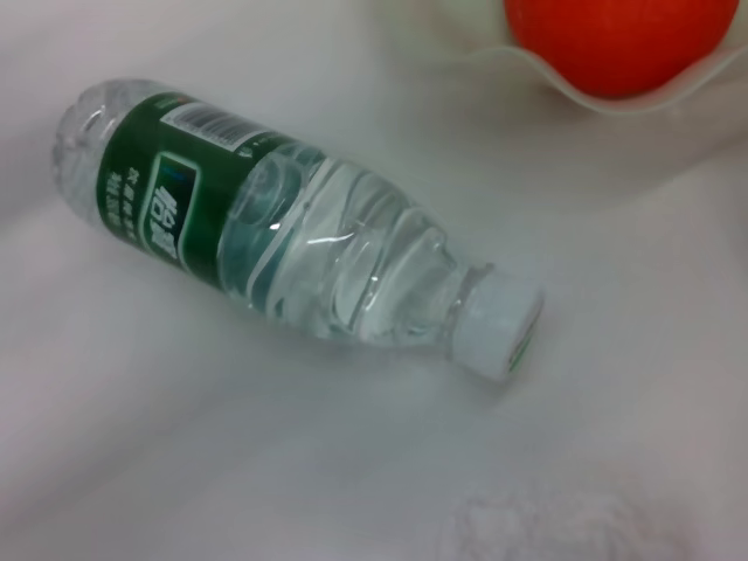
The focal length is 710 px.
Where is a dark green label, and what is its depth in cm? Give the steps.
Position in the image: (222, 205)
Opposite edges: (147, 252), (214, 108)
Apparent span = √((214 - 147)² + (252 - 108)²) = 159 px
Actual span ≈ 5.5 cm
Depth = focal length × actual span / apparent span = 710 × 5.5 / 159 = 24.6 cm
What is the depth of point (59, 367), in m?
0.28
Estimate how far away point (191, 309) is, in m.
0.28
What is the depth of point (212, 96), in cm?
32.0
